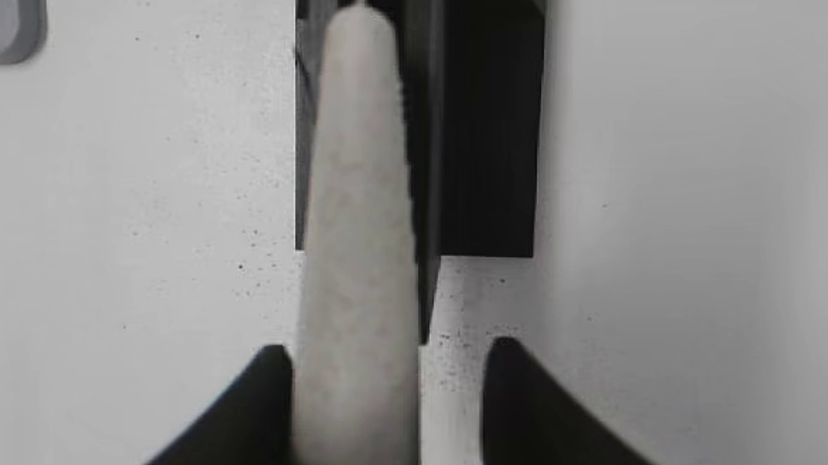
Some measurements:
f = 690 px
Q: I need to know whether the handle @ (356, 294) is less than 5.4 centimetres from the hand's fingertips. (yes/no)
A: Yes.
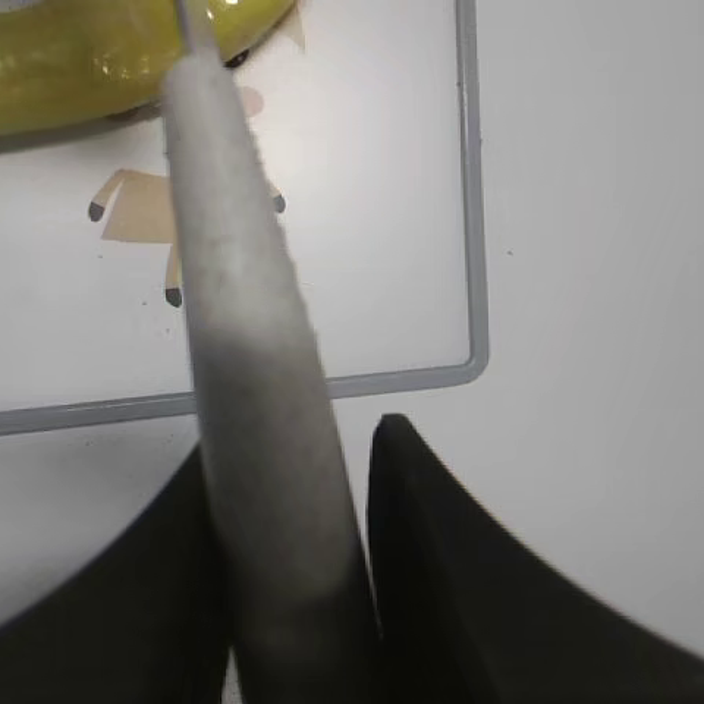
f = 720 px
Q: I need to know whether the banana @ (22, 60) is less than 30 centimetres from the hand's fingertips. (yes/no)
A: Yes.
